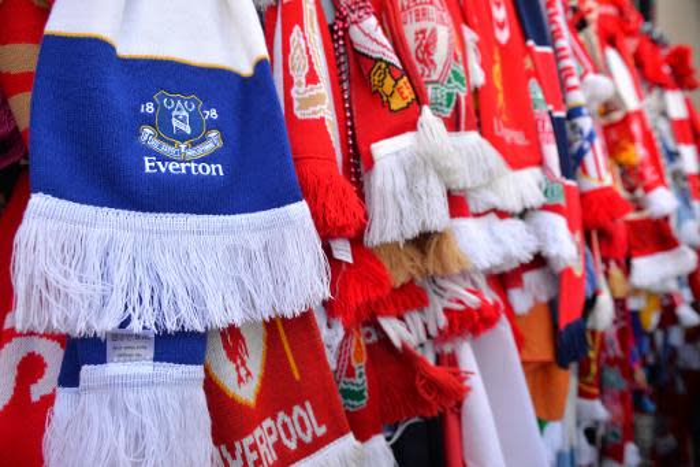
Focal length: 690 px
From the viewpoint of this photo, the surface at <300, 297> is 55.7 cm away.
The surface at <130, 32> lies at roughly 56.6 cm from the camera.
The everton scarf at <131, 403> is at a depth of 50.4 cm.
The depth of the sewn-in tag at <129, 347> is 51.9 cm.
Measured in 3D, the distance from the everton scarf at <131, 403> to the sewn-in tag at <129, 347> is 4.2 cm.
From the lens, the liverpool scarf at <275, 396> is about 60.3 cm away.
